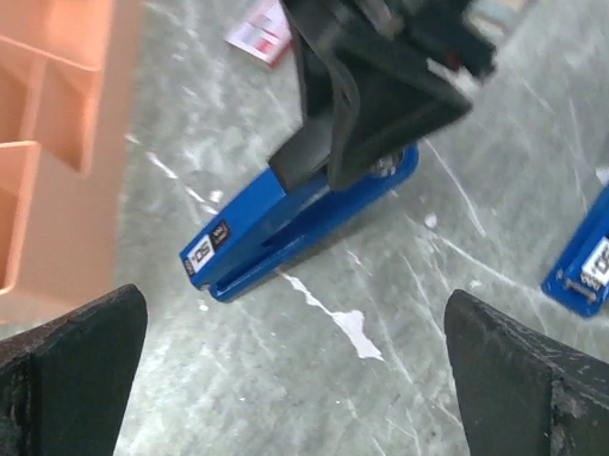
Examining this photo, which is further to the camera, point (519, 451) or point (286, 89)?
point (286, 89)

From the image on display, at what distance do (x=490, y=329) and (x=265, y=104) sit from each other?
286 mm

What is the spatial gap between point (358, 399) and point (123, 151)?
9.25 inches

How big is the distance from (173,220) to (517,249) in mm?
220

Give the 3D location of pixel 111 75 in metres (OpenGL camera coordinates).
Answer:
(-0.134, 0.106, -0.361)

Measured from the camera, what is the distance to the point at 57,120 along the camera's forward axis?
0.338 meters

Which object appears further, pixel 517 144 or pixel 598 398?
pixel 517 144

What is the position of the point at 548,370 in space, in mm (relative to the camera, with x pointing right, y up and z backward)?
(41, -24, -85)

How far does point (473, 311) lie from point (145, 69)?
1.133 ft

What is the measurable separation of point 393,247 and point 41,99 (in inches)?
9.44

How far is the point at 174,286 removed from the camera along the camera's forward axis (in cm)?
33.3

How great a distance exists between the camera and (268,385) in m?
0.302

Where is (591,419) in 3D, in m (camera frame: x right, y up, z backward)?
(0.040, -0.026, -0.069)

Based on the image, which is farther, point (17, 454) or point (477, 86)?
point (477, 86)

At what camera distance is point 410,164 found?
0.288 m

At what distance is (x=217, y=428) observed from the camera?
299 millimetres

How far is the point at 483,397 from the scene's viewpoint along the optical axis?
11.3cm

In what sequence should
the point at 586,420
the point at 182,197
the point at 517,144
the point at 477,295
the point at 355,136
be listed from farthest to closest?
1. the point at 182,197
2. the point at 517,144
3. the point at 477,295
4. the point at 355,136
5. the point at 586,420

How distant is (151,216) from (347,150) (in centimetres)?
17.3

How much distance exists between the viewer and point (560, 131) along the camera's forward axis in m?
0.319

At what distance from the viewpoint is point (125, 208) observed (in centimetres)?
35.8

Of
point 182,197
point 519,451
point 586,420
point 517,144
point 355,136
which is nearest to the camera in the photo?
point 586,420

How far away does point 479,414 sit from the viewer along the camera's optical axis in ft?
0.377
